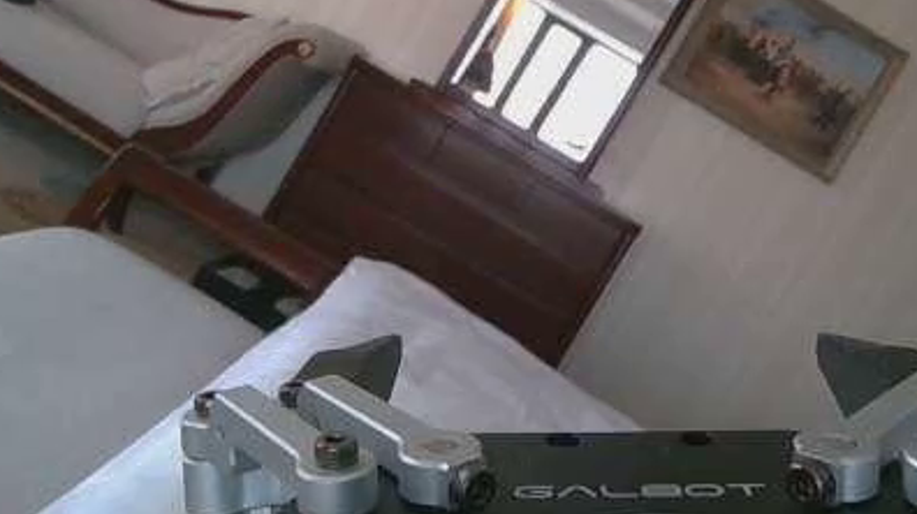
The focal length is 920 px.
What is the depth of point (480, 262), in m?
3.197
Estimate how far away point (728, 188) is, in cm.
366.4
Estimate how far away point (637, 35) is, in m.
3.616
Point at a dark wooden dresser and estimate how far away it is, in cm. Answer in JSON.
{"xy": [448, 228], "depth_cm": 319.3}
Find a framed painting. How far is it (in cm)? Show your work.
Position in the image: (783, 61)
Edge pixels: (692, 11), (867, 120)
Size in pixels = √((867 − 692)² + (120 − 11)²) = 206 px
Actual size ≈ 82.8 cm
Depth = focal length × actual size / size in pixels = 920 × 82.8 / 206 = 369.8 cm
